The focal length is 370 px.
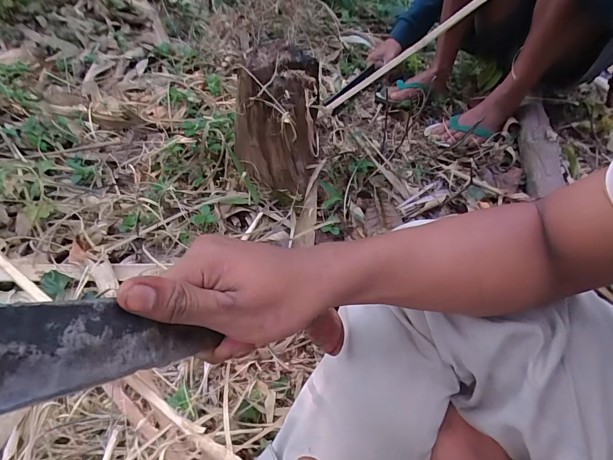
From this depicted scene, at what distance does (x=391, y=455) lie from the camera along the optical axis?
317mm

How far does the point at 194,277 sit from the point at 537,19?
0.854m

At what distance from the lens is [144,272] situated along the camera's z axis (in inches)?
23.50

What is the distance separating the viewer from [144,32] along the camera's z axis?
120.7 centimetres

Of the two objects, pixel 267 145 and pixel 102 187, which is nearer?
pixel 267 145

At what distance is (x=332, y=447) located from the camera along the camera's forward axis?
1.127 feet

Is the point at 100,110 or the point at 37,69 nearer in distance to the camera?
the point at 100,110

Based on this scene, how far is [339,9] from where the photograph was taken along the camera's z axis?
1.163 m

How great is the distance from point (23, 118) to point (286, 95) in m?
0.693

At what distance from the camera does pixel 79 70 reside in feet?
3.455

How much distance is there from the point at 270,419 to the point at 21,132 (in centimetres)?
82.0

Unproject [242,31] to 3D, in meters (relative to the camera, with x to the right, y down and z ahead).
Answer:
(-0.195, -0.603, 1.133)

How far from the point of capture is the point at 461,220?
1.040 ft

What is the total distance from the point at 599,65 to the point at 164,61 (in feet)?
3.646

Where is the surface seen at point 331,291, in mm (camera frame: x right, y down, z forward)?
(16, 40, 239)

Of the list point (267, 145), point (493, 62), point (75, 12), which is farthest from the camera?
point (75, 12)

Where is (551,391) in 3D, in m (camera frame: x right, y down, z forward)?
(0.203, 0.134, 0.309)

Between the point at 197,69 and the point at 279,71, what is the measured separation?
0.558m

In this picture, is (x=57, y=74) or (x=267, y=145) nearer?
(x=267, y=145)

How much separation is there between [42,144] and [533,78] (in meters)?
1.071

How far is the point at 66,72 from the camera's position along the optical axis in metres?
1.004

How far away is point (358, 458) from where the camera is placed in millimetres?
327

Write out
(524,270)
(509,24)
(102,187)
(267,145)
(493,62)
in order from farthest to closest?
(493,62) > (509,24) > (102,187) > (267,145) > (524,270)
